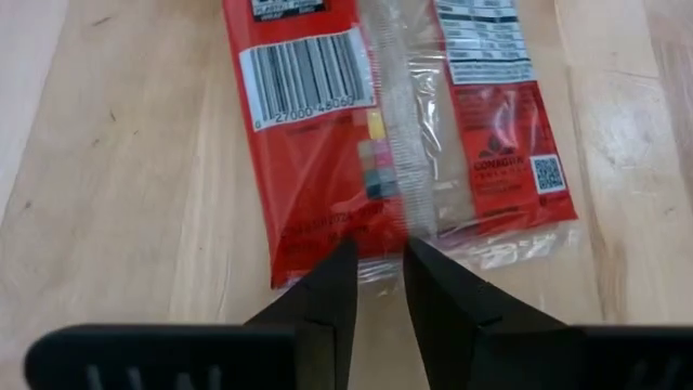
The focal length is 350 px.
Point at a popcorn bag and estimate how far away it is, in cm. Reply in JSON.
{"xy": [397, 129], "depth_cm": 10.8}
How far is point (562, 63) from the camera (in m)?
0.139
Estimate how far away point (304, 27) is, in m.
0.111
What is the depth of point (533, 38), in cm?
14.0
